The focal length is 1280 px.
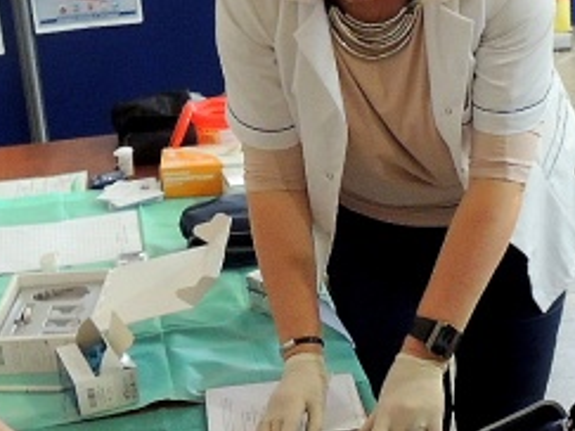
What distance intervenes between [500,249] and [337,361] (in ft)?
0.89

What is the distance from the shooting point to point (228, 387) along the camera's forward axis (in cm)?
175

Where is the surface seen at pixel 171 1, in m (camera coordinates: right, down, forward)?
(-0.34, -0.63, 3.79)

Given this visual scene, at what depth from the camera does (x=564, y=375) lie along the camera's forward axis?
3255 millimetres

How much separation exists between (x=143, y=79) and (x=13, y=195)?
4.62 feet

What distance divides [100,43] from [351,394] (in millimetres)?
2311

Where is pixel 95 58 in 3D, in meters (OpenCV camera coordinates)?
(-0.57, -0.47, 3.82)

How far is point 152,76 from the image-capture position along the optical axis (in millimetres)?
3871

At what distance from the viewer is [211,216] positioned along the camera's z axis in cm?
223

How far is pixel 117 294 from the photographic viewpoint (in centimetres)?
181

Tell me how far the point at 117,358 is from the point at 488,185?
1.82ft

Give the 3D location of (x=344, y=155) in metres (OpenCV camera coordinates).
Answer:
(0.08, -0.09, 1.87)

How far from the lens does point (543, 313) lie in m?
2.00

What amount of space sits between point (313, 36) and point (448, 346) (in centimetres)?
46

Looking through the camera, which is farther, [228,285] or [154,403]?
[228,285]

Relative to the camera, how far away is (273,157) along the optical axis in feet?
6.26

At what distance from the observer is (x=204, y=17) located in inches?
151

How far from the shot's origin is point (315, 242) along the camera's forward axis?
1938mm

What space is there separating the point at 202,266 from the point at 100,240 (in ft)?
1.58
